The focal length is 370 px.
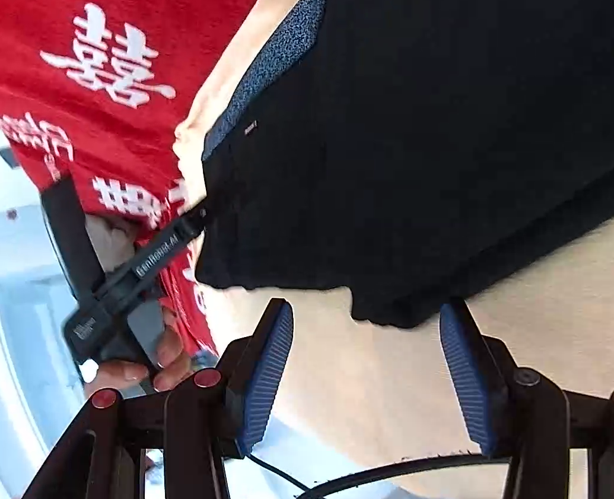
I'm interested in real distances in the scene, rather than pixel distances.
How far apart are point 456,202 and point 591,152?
6.4 cm

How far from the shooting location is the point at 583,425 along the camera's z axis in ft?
0.19

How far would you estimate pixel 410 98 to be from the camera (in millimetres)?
156

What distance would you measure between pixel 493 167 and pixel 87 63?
20.52 inches

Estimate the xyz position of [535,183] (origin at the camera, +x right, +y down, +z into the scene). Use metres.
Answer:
(0.084, -0.023, 0.114)

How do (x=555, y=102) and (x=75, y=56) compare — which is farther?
(x=75, y=56)

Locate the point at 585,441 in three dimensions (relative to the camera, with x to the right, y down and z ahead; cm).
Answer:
(6.1, 4.7, 5.8)

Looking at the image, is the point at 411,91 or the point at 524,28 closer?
the point at 524,28

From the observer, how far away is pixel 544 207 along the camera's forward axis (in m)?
0.12

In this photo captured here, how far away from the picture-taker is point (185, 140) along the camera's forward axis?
1.877ft

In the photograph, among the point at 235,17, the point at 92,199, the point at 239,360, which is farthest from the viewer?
the point at 92,199

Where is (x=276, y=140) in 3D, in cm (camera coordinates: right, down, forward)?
(-2.5, -8.2, 27.1)

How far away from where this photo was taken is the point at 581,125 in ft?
0.30

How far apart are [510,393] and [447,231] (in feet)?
0.32

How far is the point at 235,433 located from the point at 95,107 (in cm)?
61.5

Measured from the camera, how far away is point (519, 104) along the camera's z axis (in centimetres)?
11.0

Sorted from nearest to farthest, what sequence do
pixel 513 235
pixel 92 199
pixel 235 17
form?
pixel 513 235 < pixel 235 17 < pixel 92 199

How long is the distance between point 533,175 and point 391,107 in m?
0.08

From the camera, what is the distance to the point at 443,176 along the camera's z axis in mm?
150

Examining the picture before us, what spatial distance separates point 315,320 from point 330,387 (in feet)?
0.25

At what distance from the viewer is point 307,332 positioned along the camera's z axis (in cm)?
36.3

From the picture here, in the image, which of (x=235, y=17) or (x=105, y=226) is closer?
(x=235, y=17)

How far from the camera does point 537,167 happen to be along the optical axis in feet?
0.36
